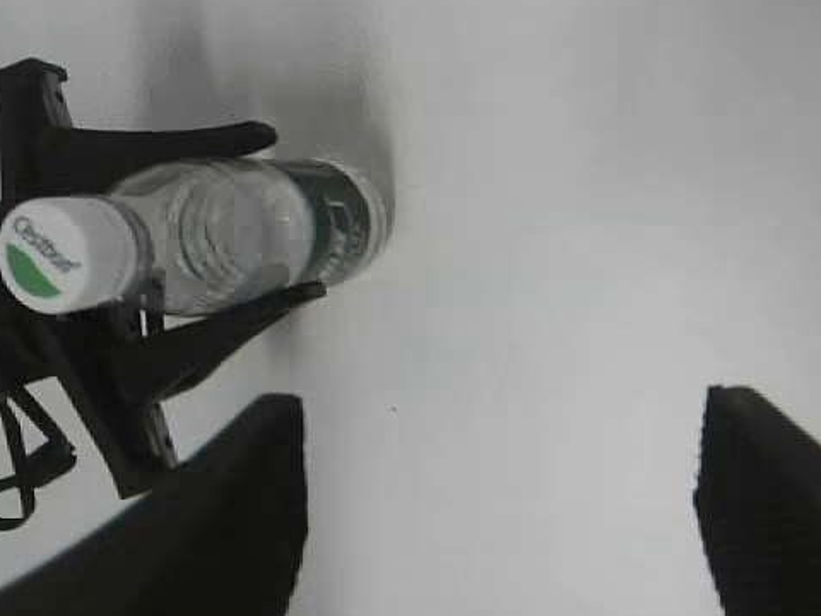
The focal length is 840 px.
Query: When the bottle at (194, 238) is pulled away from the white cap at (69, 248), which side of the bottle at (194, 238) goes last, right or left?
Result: left
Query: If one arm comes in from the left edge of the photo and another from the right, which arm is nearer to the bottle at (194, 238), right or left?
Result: left
